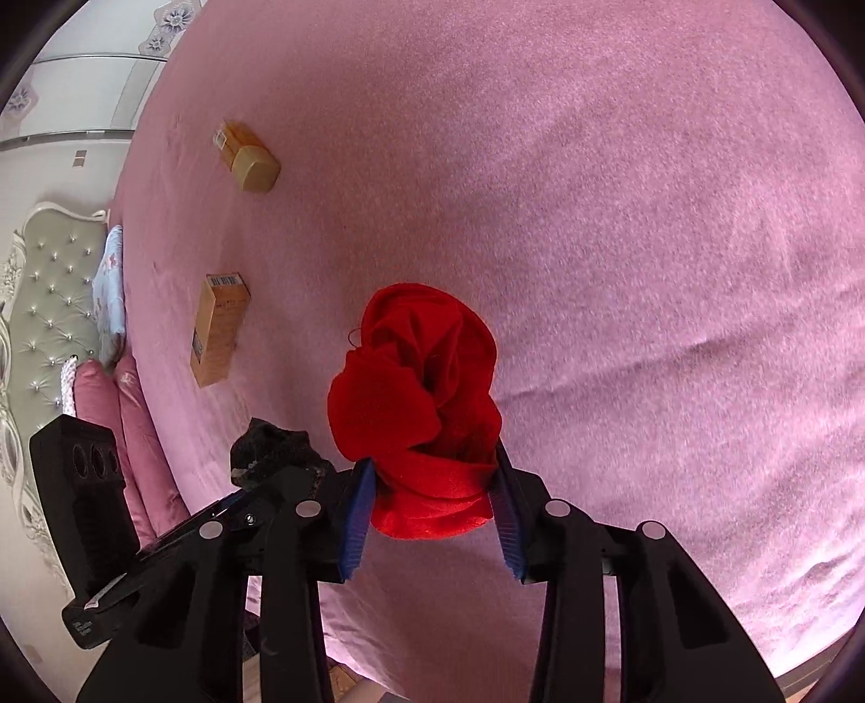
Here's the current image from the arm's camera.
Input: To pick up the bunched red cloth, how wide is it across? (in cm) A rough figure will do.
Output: approximately 6 centimetres
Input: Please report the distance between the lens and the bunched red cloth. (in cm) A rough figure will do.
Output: approximately 10 centimetres
